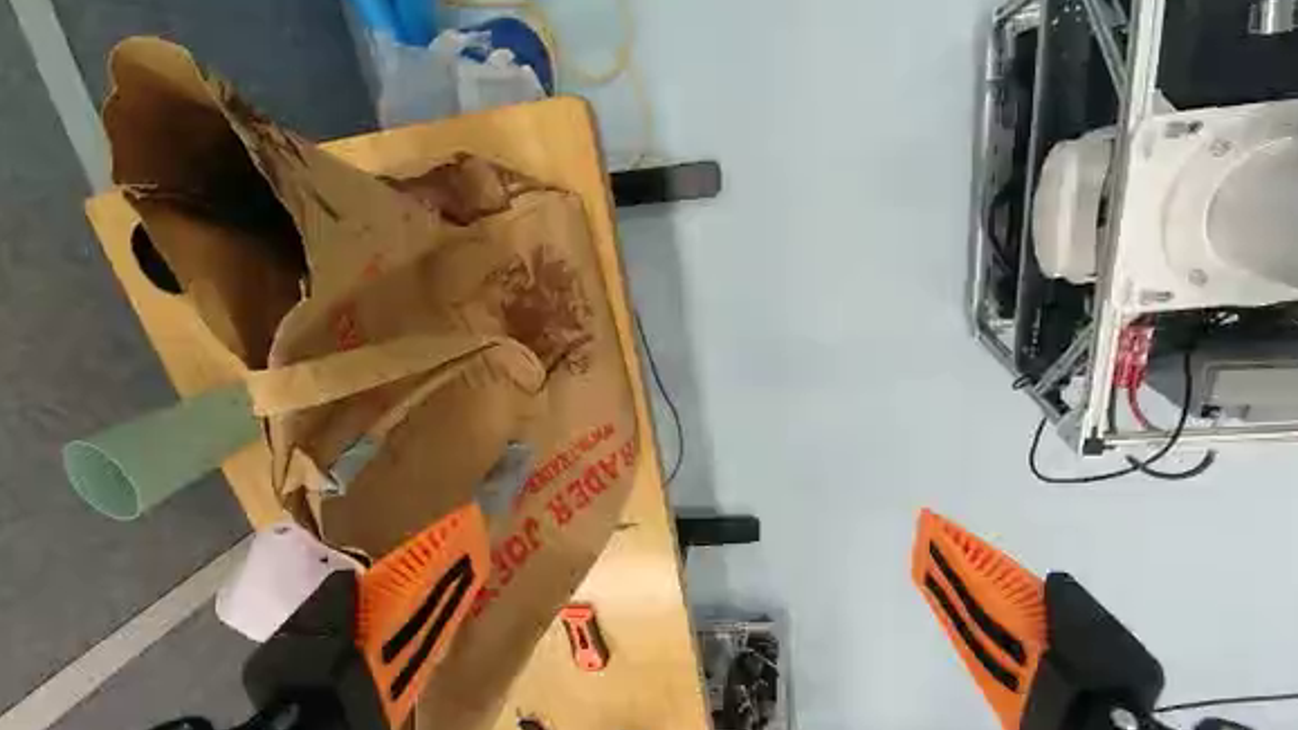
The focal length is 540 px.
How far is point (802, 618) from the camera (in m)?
1.560
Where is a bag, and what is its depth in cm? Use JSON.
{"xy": [416, 320], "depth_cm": 35.6}
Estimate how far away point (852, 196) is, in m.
1.082
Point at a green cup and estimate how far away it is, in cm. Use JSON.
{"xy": [147, 457], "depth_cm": 50.5}
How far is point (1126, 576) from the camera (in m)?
1.307
